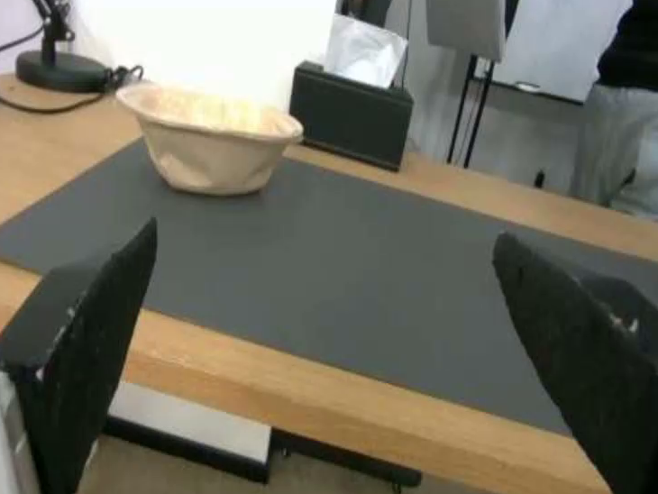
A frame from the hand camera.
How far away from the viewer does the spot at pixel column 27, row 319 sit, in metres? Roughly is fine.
0.08 metres

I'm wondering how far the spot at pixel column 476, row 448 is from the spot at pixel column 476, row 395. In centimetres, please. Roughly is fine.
5 centimetres

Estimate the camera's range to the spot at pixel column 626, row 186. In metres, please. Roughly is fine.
1.15 metres

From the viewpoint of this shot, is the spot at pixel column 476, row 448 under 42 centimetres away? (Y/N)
Y

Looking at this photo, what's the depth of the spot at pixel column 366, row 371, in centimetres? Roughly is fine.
32 centimetres

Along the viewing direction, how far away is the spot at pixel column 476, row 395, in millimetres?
333 millimetres

